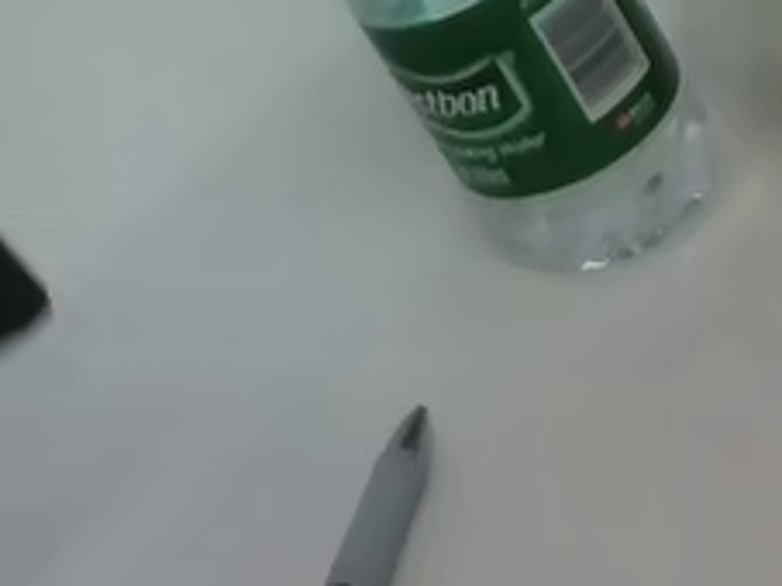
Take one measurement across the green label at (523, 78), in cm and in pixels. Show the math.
Real span ≈ 5.5 cm
Endpoints: (433, 133), (643, 7)
Apparent span = √((643 − 433)² + (133 − 7)²) = 245 px
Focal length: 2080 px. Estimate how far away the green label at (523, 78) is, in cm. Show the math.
Depth = focal length × real span / apparent span = 2080 × 5.5 / 245 = 46.7 cm
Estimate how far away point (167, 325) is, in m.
0.584
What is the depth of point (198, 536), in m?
0.501
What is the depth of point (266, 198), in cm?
60.9
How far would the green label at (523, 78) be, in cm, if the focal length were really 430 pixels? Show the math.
Depth = focal length × real span / apparent span = 430 × 5.5 / 245 = 9.7 cm
